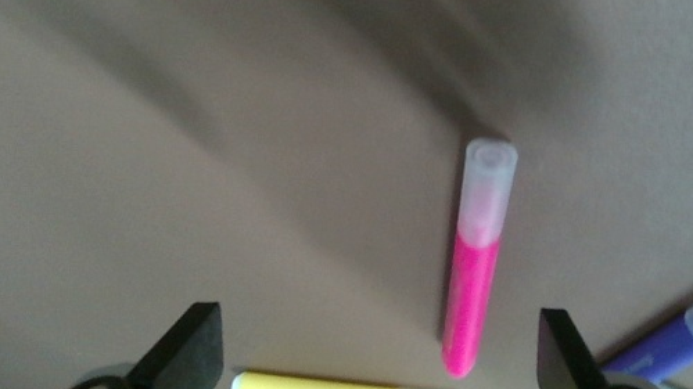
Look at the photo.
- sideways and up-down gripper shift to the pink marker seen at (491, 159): 3 centimeters right, 6 centimeters up
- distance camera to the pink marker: 16 centimeters
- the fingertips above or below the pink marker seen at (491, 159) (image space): below
